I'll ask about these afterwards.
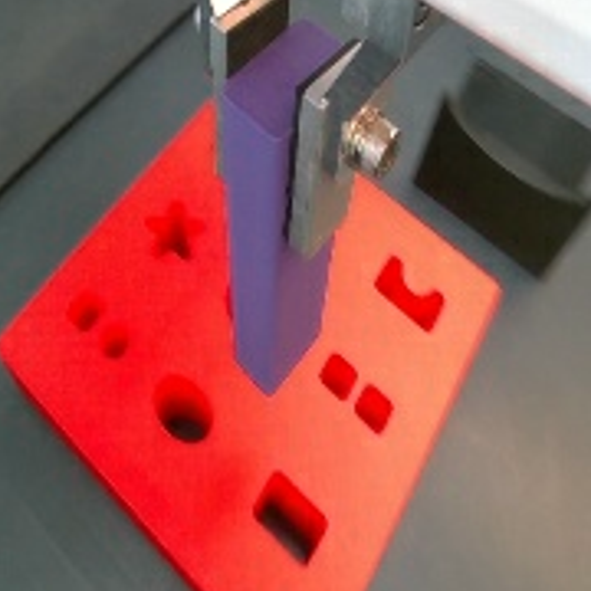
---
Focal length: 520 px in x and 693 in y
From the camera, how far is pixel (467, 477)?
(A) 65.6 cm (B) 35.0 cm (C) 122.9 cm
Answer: B
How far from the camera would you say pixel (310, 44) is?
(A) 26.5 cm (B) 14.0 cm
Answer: B
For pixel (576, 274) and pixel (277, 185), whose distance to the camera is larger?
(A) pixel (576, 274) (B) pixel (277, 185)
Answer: A
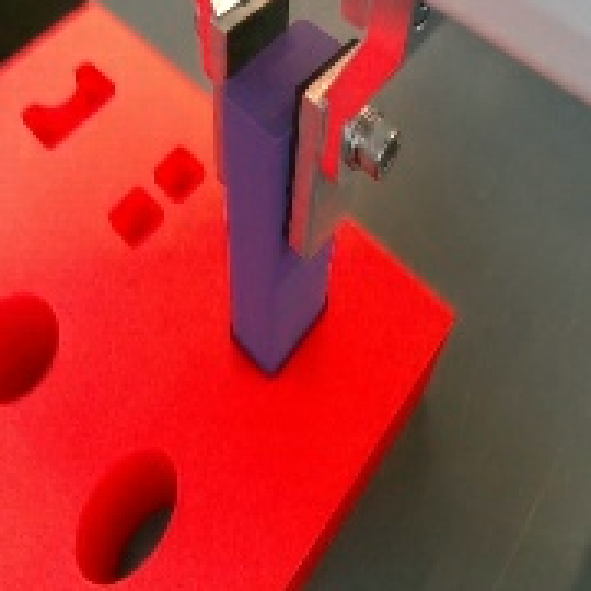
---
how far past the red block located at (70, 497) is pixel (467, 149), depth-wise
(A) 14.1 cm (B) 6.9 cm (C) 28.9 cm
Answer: A
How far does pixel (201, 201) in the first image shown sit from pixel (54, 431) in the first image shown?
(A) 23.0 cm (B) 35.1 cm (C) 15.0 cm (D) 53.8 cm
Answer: C
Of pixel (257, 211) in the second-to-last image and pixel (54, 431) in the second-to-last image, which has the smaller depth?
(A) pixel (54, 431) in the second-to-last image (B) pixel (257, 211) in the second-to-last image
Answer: B
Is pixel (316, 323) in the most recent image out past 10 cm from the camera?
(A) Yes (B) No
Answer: A
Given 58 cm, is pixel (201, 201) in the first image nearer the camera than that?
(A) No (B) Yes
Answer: B
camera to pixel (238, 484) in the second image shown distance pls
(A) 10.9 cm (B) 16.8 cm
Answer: B
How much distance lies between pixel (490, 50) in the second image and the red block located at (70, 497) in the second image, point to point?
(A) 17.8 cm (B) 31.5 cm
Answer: B
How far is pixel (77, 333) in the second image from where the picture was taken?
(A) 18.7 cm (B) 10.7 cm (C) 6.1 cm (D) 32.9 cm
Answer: A
